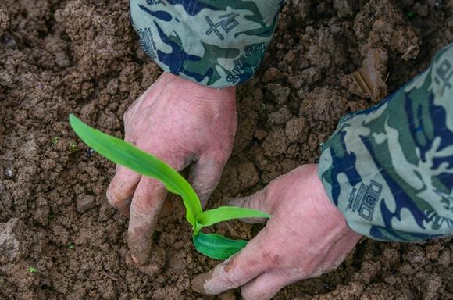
Q: Determine the length of the green sprout in soil at 174,187.
1) 5.4 centimetres 2) 7.9 centimetres 3) 11.6 centimetres 4) 17.0 centimetres
A: 4
